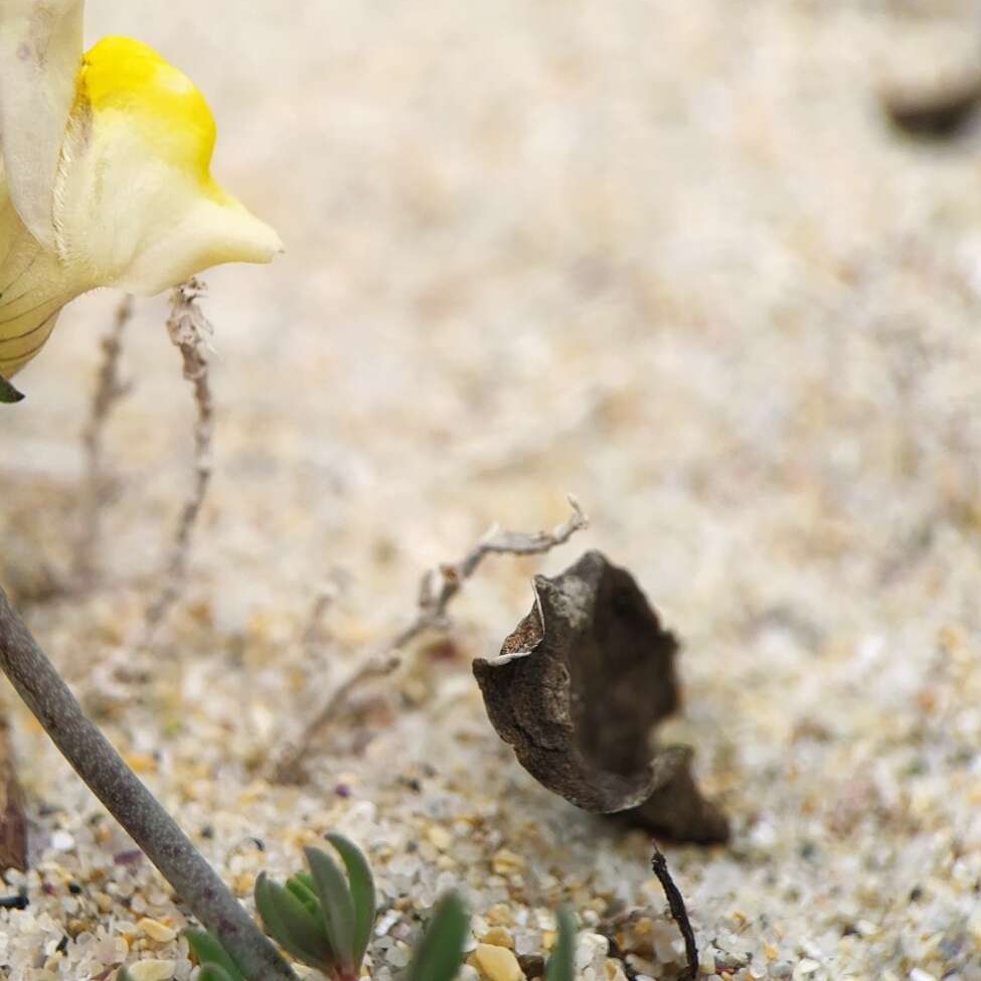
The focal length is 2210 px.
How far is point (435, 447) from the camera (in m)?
0.147
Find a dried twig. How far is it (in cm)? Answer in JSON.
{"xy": [196, 378], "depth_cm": 10.4}
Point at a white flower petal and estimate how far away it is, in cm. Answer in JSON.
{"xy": [17, 30], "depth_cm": 8.7}
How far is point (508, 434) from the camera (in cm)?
14.8
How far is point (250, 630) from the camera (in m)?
0.126
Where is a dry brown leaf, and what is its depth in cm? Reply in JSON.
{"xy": [598, 701], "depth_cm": 10.9}
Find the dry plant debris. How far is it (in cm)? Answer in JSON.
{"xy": [417, 628], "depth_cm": 10.9}
